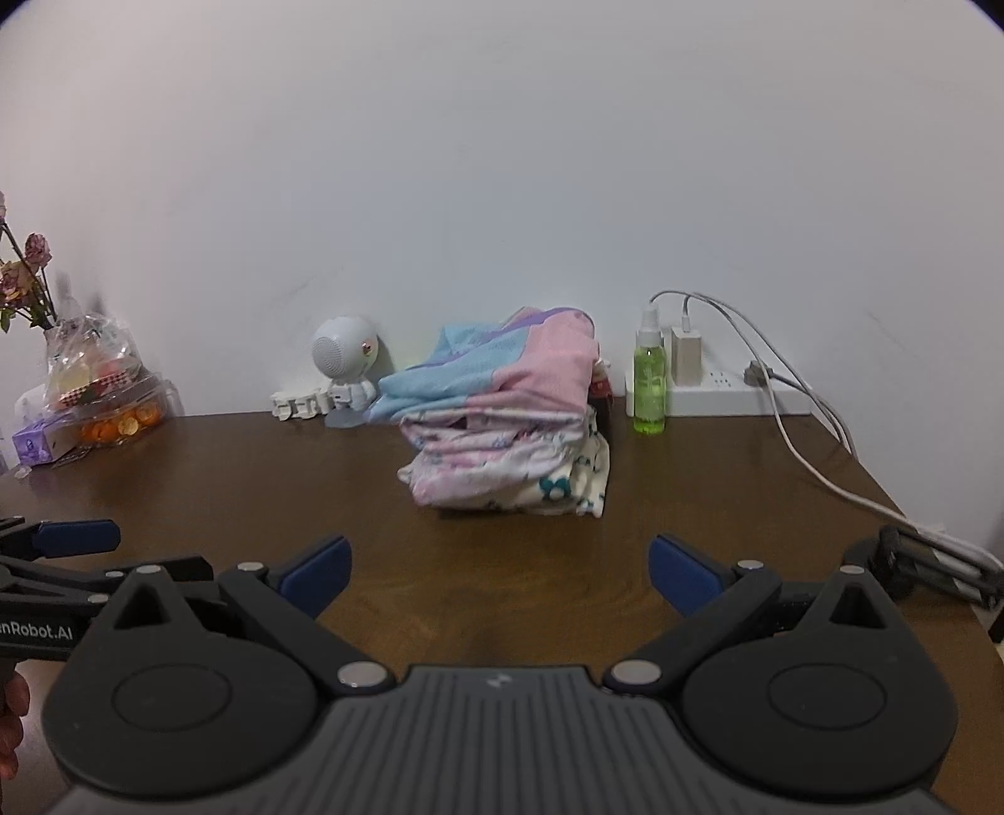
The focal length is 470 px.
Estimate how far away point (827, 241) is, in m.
0.417
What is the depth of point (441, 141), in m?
0.474
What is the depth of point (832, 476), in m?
0.338
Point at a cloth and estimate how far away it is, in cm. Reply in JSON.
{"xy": [545, 462], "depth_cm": 32.1}
